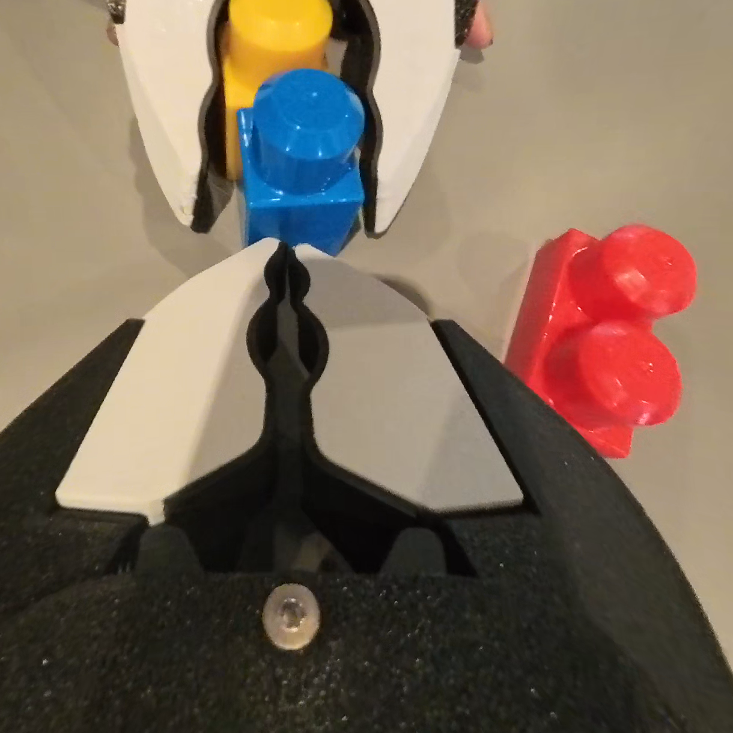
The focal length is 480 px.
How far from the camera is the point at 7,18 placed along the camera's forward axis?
140mm

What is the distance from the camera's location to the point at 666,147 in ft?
0.681

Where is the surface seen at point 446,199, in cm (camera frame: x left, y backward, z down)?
(-2.7, -17.5, -6.3)

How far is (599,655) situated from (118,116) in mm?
182

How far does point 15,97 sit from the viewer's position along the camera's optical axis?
0.448ft

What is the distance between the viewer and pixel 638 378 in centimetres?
13.2

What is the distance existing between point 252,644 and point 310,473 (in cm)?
2.7

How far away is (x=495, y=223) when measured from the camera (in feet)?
0.586

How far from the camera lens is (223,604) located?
0.052 meters

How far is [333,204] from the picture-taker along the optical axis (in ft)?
0.389

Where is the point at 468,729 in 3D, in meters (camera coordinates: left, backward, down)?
(-0.008, -0.049, 0.030)

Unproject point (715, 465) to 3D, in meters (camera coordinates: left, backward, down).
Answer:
(-0.106, -0.181, 0.027)

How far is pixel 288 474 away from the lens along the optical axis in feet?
0.468

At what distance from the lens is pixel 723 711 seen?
0.058 metres
